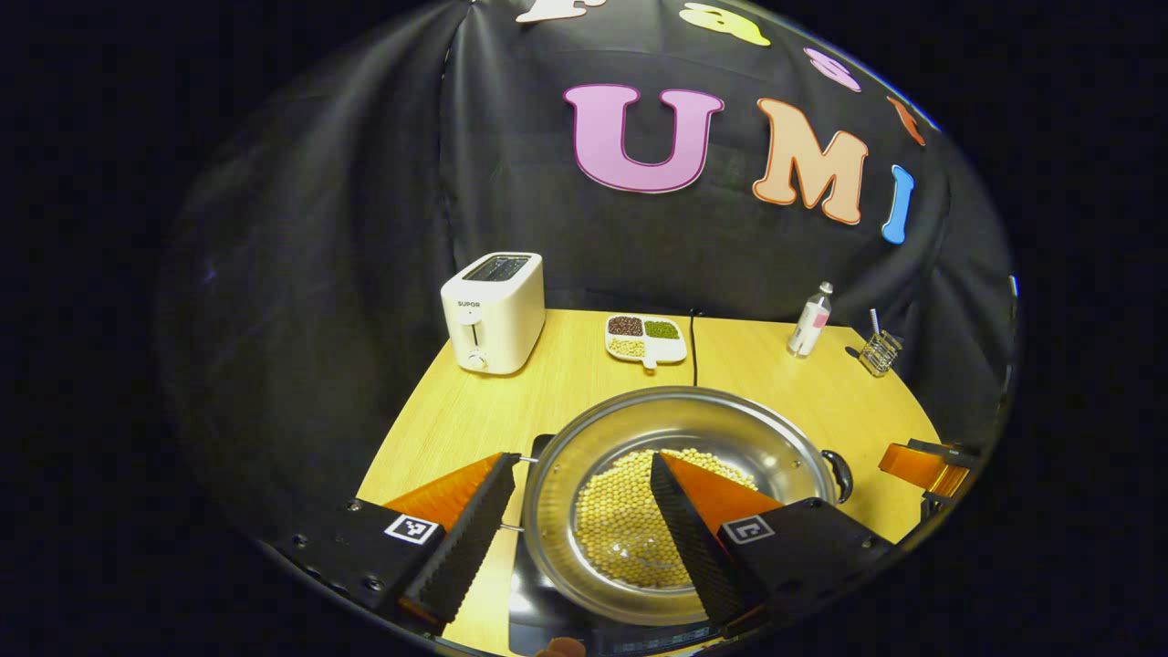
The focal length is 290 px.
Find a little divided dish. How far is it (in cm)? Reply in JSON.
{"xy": [642, 336], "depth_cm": 54.5}
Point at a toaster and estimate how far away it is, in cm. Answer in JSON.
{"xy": [493, 297], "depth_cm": 36.3}
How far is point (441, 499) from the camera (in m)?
0.087
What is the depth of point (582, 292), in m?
0.686
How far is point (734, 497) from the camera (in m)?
0.090
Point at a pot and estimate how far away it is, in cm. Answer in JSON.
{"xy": [671, 416], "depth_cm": 25.7}
